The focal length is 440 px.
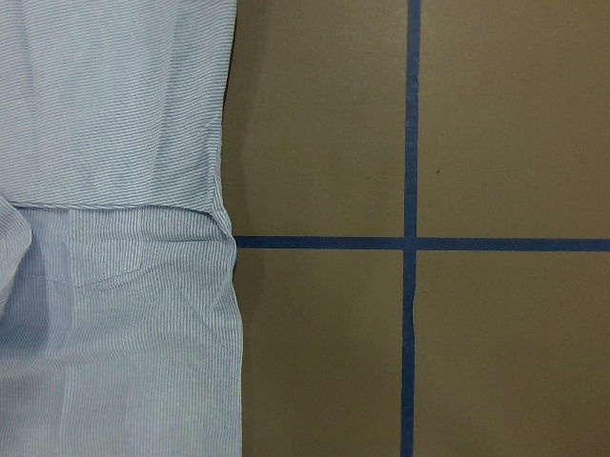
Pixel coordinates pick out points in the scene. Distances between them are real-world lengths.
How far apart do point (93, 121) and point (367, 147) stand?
0.732 feet

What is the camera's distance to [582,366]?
13.31 inches

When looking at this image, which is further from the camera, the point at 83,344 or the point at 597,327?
the point at 83,344

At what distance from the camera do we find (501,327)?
342 mm

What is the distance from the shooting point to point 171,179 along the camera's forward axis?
1.152 ft

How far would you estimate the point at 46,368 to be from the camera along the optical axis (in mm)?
359

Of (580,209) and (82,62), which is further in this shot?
(82,62)

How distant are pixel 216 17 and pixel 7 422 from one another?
375 mm

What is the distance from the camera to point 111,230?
1.182ft

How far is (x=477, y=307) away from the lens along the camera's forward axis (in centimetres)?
34.4

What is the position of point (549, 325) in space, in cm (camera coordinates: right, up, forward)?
(18.8, -7.6, 34.0)

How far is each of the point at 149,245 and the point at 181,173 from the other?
6.5 cm

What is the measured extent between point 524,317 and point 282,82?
265mm

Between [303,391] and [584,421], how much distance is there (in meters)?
0.22

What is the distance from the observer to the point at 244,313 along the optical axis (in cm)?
35.6

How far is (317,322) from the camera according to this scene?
35.2cm

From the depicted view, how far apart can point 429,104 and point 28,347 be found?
0.38 meters

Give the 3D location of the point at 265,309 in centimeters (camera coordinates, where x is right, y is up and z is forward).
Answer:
(-3.3, -6.7, 35.5)

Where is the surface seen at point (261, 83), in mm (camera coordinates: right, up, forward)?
(-36, 116, 355)

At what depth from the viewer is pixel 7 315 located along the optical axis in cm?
36.5
